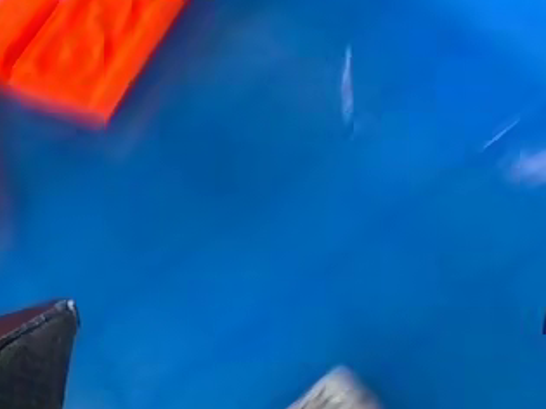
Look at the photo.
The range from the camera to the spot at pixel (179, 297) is 0.16 m.
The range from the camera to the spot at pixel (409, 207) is 0.16 m.
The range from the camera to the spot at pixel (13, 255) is 0.17 m.
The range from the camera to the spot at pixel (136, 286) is 0.16 m.
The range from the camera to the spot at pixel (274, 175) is 0.17 m.
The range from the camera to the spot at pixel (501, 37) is 0.18 m.
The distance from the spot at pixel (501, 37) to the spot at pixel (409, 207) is 0.05 m.
